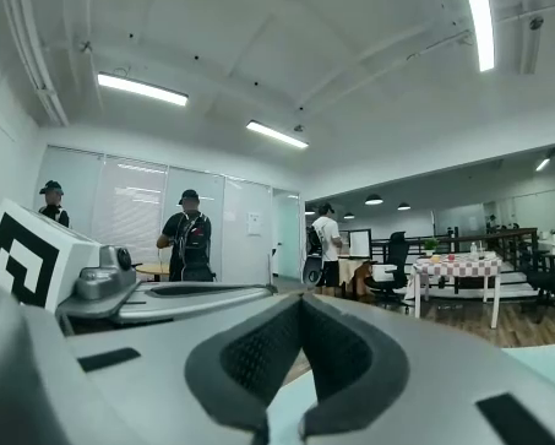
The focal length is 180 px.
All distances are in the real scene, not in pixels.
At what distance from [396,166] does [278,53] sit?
8.906 ft

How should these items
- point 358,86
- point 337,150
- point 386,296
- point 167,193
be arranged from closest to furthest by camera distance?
point 358,86 < point 386,296 < point 167,193 < point 337,150

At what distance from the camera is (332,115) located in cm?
333.3

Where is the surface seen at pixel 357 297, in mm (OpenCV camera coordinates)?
(1338, 1315, 2904)

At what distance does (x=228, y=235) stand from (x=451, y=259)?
3.459 metres

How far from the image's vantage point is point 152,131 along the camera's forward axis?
9.026 ft

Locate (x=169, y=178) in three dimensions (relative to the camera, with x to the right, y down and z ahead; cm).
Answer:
(-186.9, -72.3, 294.7)

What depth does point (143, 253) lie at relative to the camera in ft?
8.709

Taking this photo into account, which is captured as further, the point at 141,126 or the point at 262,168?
the point at 262,168

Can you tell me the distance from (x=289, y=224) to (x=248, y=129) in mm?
2472

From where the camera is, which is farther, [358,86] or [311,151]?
[311,151]

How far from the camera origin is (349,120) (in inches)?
134.13

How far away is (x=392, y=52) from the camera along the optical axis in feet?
5.485

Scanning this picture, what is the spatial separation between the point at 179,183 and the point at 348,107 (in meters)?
3.461

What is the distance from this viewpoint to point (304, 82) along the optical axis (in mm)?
2582

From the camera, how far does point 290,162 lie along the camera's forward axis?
4.548 meters

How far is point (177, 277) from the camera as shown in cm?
166.4

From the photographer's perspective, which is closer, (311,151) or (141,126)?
(141,126)

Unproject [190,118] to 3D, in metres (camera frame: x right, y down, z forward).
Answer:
(-1.738, -1.970, 3.145)

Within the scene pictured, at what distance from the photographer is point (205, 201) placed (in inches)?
129.28

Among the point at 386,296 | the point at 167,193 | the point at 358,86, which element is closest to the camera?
the point at 358,86

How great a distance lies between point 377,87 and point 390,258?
9.473 feet

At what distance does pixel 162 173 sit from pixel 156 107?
128.6 centimetres
